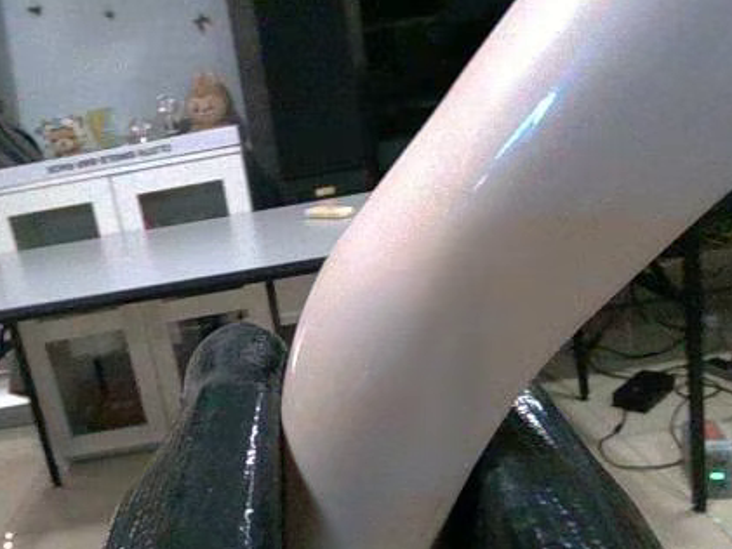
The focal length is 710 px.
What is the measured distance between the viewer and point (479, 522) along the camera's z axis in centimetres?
6.3

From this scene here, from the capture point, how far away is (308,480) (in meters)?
0.07

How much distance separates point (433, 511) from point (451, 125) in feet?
0.11

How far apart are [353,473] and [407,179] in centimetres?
2.7

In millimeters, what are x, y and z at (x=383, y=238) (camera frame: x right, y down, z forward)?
(1, -3, 64)

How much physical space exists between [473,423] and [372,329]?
0.01m

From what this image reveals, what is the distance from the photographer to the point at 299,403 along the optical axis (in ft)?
0.22

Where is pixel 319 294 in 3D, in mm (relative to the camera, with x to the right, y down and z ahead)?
(-5, 2, 69)

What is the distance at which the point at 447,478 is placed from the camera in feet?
0.21

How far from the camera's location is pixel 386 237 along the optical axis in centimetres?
6.3

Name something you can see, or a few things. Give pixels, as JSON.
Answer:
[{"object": "dustpan handle", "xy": [522, 238]}]

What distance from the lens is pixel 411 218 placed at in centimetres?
6.2

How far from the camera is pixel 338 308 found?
0.06 m

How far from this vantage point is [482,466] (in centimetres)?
6.6
